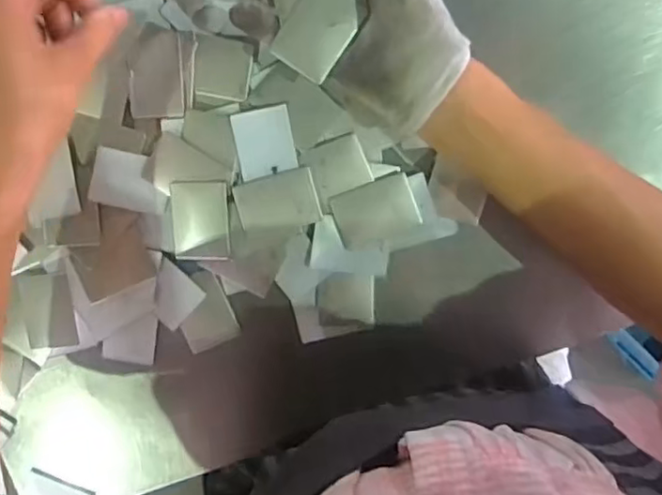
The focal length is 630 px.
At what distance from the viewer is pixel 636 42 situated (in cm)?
38.1

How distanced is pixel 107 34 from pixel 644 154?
0.321 m

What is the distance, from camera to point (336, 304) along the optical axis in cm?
39.6

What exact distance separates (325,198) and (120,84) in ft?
0.466

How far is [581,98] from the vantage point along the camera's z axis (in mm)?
404

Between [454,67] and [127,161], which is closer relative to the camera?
[454,67]

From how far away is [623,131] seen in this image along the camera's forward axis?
39.9 centimetres

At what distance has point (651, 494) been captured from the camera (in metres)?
0.268

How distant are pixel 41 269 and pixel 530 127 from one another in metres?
0.300

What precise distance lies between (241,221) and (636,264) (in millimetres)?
212

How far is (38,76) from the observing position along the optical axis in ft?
0.856

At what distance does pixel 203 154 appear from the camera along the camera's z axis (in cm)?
36.8

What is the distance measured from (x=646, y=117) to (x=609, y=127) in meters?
0.020

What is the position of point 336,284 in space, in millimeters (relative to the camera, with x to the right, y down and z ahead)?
(3, 22, 393)

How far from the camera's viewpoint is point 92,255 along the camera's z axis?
0.382m

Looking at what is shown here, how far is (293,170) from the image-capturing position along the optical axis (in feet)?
1.217

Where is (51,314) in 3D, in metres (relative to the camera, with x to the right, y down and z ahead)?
(-0.179, 0.043, 0.392)

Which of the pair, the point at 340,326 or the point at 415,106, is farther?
the point at 340,326

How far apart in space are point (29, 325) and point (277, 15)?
24.9cm

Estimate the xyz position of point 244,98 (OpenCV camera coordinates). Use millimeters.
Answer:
(-52, -89, 363)

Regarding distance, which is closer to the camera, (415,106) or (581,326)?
(415,106)
